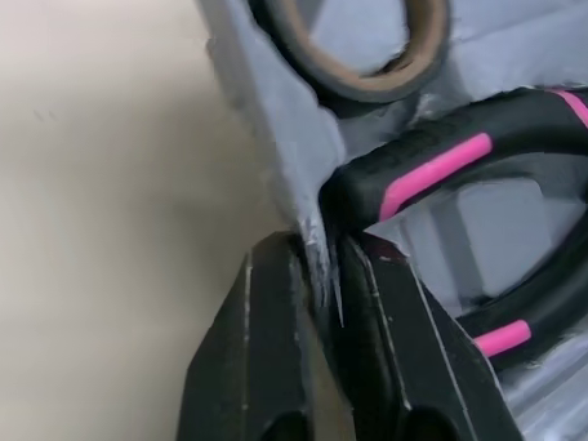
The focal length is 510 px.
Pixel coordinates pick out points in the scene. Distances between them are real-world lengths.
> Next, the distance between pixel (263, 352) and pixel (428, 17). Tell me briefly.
7.2cm
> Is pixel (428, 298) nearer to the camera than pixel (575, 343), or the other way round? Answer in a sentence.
Pretty sure it's pixel (428, 298).
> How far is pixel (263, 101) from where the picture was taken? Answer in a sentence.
It's roughly 8.1cm from the lens.
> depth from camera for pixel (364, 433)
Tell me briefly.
Looks like 6.9cm.
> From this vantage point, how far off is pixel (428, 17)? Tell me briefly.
Close to 9.7cm.
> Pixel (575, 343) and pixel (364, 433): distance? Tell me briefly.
Just about 7.1cm.
